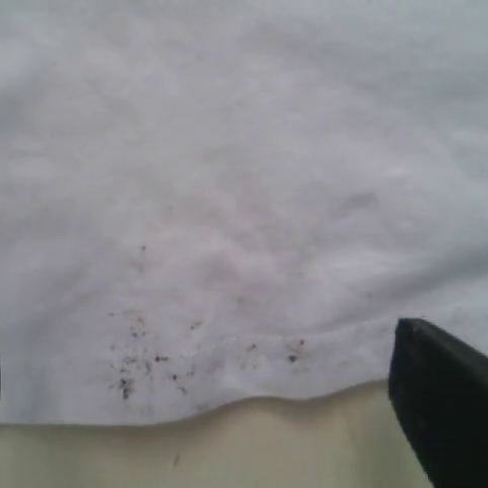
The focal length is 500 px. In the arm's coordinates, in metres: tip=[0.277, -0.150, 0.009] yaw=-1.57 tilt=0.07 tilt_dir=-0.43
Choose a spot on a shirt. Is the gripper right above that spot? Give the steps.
Shirt: at (194, 254)
Spot straight below the gripper: (195, 310)
Error right in the picture ≈ -0.001 m
Error up in the picture ≈ 0.017 m
Picture right, in the arm's axes = (cos(yaw), sin(yaw)) = (cos(-1.57), sin(-1.57)) = (0.001, -1.000)
Picture up, in the arm's axes = (-sin(yaw), cos(yaw)) = (1.000, 0.001)
Move = error right × picture right + error up × picture up = -0.001 × (0.001, -1.000) + 0.017 × (1.000, 0.001) = (0.017, 0.001) m
New position = tip + move = (0.277, -0.150) + (0.017, 0.001) = (0.294, -0.149) m
Distance to move = √(0.017² + 0.001²) = 0.017 m
Lined up (within 0.02 m)? 0.017 < 0.02, so yes
